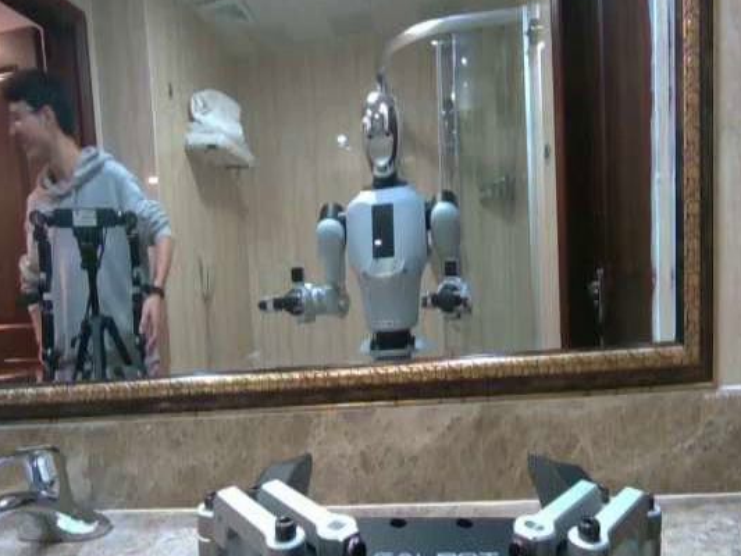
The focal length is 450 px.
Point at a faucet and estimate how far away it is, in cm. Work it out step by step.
Pixel: (49, 509)
Opposite edges: (37, 446), (37, 541)
Span in the image = 541 − 446 = 95 px
Physical span ≈ 14.3 cm
Distance = focal length × physical span ÷ span in the image = 450 × 14.3 ÷ 95 = 67.7 cm
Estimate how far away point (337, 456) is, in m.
0.755
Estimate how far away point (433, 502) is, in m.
0.741
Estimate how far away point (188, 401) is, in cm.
77.4
